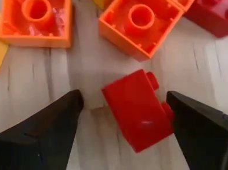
(1) Is the small red block at (137, 109) less than 2.1 inches from where the fingers end? Return a boolean.
Solution: True
